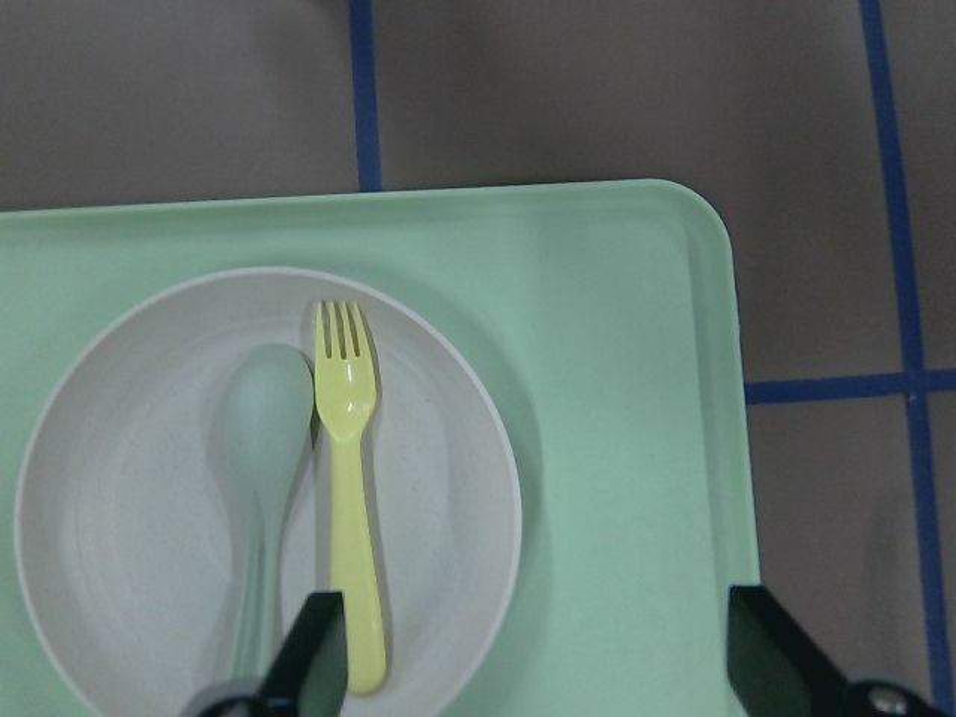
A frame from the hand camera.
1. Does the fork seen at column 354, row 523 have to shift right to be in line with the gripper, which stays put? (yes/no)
yes
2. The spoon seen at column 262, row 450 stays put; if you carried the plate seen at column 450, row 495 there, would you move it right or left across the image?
left
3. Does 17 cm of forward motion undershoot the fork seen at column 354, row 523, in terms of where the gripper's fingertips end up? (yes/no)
no
